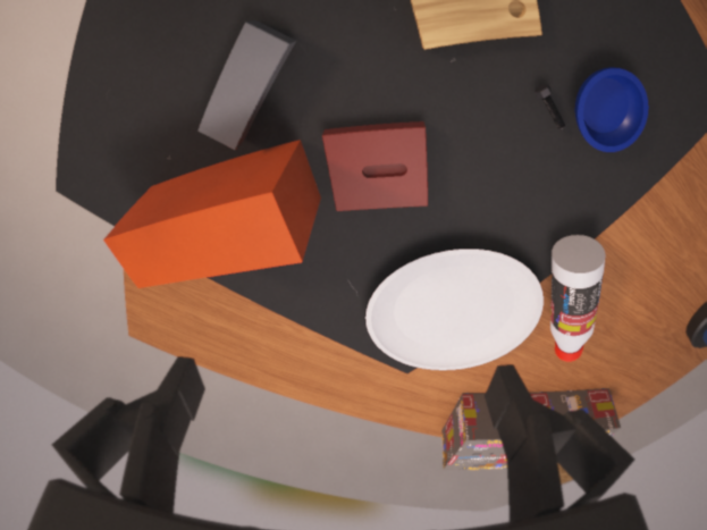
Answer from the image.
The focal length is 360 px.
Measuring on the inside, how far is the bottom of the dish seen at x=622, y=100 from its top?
1.2cm
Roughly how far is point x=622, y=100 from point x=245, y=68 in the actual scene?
23.3cm
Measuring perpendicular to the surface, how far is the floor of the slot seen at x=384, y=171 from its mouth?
0.5cm
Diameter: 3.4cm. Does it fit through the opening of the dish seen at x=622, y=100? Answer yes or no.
yes
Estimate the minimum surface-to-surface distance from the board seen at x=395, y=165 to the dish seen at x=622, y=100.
9.5cm
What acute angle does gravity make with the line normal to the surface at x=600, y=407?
90°
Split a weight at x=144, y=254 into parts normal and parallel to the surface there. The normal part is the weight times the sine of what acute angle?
90°
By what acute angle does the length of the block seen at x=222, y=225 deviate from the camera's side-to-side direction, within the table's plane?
14°
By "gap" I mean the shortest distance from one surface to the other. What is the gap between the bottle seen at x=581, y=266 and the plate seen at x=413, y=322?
0.7cm
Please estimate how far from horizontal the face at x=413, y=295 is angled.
0°
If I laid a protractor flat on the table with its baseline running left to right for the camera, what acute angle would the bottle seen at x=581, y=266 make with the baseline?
68°
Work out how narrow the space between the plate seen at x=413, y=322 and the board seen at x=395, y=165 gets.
3.9cm
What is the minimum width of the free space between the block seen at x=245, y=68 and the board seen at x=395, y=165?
4.3cm
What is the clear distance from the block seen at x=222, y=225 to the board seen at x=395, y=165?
1.1cm
